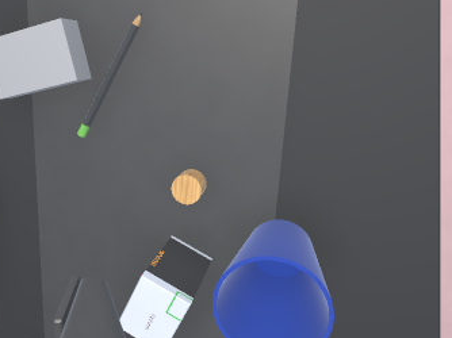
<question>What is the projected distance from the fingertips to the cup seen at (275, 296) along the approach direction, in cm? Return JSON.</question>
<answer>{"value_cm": 19.9}</answer>
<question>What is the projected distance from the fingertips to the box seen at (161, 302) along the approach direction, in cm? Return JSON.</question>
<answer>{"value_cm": 17.5}</answer>
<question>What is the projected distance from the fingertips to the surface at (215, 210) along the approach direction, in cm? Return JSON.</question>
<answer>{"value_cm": 25.2}</answer>
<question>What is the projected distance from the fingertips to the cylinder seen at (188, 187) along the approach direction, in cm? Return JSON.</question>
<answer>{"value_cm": 24.0}</answer>
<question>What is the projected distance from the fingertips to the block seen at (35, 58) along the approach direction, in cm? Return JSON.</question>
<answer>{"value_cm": 28.1}</answer>
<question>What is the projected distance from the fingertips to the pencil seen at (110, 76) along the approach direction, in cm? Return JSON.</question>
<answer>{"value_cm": 28.2}</answer>
